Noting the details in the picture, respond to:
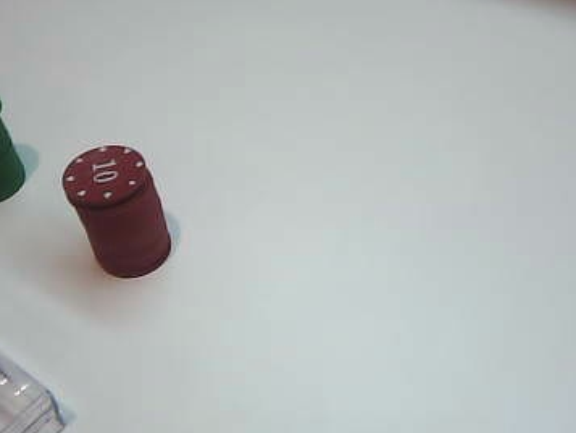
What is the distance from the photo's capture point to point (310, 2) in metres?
0.53

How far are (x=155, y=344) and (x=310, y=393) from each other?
7.6cm

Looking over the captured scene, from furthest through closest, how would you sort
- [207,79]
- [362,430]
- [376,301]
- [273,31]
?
[273,31], [207,79], [376,301], [362,430]

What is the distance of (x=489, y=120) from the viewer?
1.413 feet

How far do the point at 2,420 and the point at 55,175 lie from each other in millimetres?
156

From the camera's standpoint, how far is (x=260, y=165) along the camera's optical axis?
416 millimetres

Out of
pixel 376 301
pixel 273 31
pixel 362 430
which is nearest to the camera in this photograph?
pixel 362 430

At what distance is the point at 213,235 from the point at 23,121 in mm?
162

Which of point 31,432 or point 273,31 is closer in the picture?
point 31,432

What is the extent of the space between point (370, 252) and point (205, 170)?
0.363 ft

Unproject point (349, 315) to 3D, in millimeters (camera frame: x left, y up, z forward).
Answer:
(-29, -46, 341)

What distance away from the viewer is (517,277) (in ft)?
1.15

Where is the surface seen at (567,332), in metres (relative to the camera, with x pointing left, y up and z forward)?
(-0.124, -0.052, 0.328)

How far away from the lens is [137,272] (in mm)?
364

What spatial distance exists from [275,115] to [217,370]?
18.0cm

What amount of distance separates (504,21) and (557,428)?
300mm

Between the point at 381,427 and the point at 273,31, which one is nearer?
the point at 381,427

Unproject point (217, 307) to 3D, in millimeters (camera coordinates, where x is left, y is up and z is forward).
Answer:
(34, -44, 349)

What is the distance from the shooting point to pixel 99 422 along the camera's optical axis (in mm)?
310

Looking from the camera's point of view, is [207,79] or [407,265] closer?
[407,265]

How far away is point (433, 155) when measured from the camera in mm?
414

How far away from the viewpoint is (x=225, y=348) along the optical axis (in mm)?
333

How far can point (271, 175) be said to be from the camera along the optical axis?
1.346 feet
